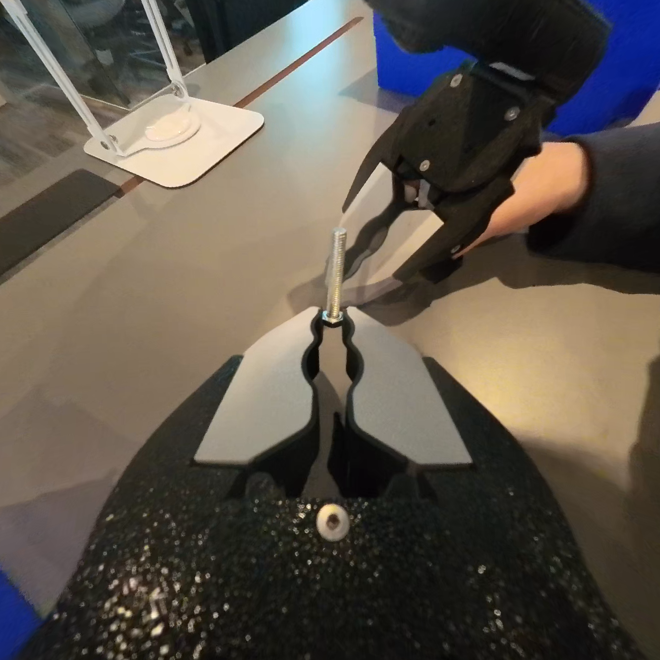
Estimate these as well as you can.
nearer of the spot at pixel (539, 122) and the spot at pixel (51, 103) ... The spot at pixel (539, 122).
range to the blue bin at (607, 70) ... 23.5 cm.
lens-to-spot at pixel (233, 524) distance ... 4.9 cm.
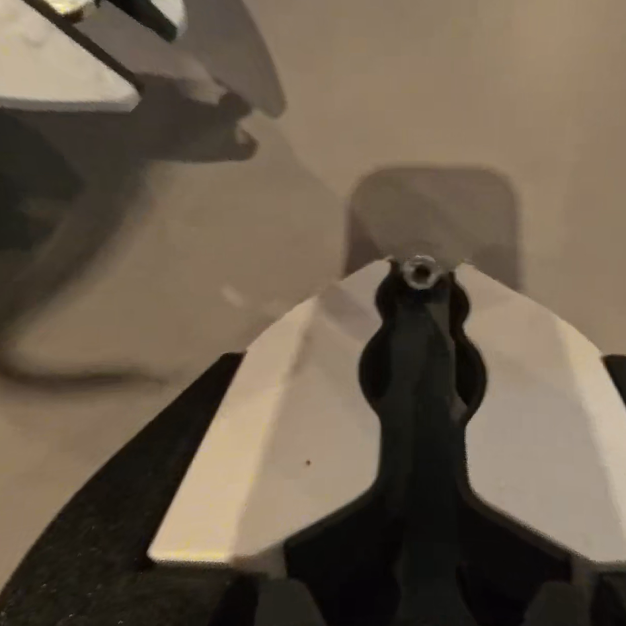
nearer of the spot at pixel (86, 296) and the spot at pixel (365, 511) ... The spot at pixel (365, 511).
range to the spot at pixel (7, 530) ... 14.6 cm.
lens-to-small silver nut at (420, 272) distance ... 14.2 cm.
